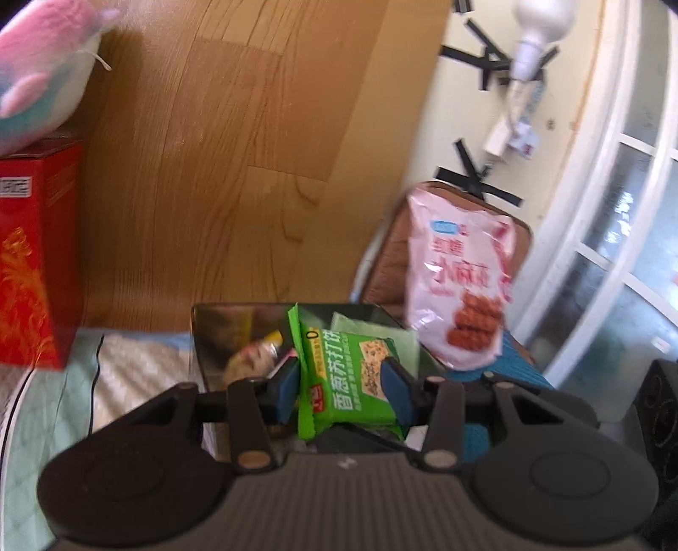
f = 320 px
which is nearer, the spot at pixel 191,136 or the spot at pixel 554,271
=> The spot at pixel 191,136
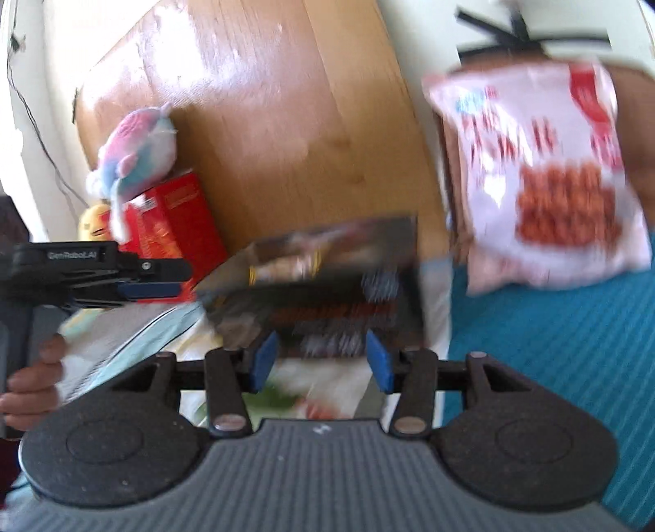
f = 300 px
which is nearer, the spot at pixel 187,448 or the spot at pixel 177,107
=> The spot at pixel 187,448
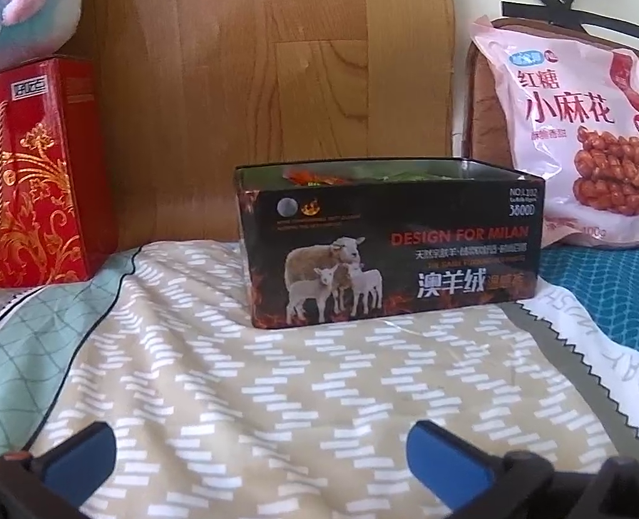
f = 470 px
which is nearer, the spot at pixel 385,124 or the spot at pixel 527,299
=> The spot at pixel 527,299
